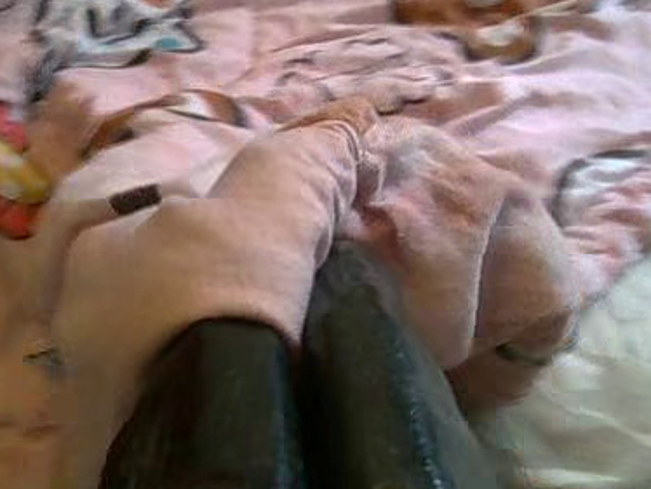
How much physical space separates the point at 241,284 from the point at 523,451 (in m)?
0.390

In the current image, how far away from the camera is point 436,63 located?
629 millimetres

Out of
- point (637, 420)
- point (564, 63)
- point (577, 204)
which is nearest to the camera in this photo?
point (637, 420)

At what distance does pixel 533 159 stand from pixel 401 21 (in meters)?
0.201

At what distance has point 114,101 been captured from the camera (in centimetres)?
49.9

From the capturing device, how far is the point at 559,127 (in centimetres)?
60.7

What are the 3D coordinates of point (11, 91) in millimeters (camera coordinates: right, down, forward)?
(-236, -115, 504)

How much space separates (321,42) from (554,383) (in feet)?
1.196

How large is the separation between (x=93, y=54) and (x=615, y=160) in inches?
17.29

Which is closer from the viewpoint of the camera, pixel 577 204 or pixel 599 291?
pixel 599 291

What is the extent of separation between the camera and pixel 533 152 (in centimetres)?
58.7

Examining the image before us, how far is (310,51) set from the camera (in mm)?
617

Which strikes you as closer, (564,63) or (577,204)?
(577,204)

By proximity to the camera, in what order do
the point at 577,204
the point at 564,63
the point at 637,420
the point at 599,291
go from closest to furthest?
1. the point at 637,420
2. the point at 599,291
3. the point at 577,204
4. the point at 564,63

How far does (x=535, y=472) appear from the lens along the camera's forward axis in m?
0.416

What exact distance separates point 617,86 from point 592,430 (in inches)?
13.43

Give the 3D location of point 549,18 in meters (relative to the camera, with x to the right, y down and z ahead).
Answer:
(0.209, -0.215, 0.702)

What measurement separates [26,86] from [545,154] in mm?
414

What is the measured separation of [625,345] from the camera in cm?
47.1

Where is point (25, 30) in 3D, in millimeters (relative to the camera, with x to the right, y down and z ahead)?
(-246, -175, 551)

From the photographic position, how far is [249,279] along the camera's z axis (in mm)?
71

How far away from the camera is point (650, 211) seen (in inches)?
22.47
